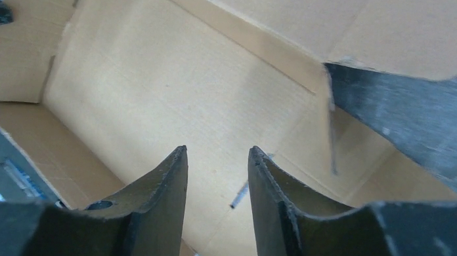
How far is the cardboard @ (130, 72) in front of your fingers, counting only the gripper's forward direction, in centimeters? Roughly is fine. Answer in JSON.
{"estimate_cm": 13}
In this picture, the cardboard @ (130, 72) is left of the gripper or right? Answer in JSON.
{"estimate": "left"}
